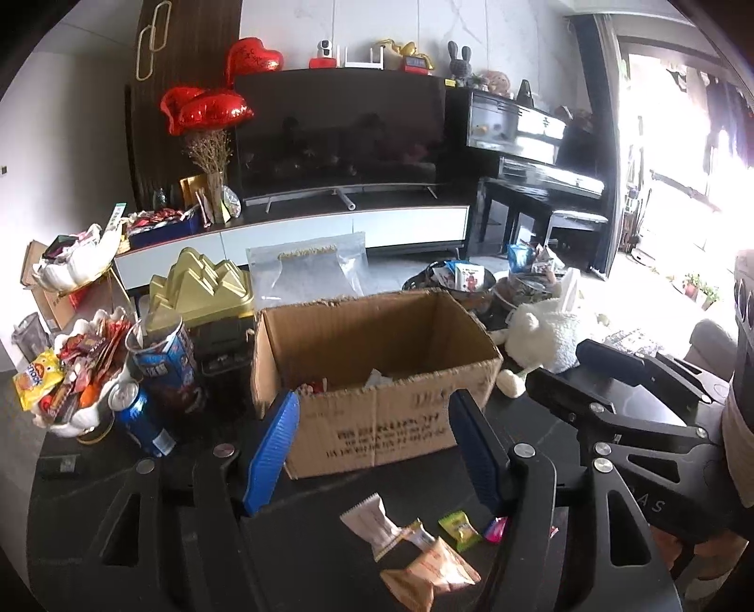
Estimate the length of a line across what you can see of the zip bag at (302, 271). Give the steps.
Actual span ≈ 20.1 cm
Edges: (252, 278), (367, 263)
Apparent span = √((367 - 252)² + (278 - 263)²) = 116 px
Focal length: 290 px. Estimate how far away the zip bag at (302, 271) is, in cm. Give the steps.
Distance from the camera = focal length × actual span / apparent span = 290 × 20.1 / 116 = 50.2 cm
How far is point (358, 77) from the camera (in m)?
1.120
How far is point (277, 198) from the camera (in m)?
1.441
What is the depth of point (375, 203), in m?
1.412
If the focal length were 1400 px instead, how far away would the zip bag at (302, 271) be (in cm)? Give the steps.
Distance from the camera = focal length × actual span / apparent span = 1400 × 20.1 / 116 = 242.6 cm
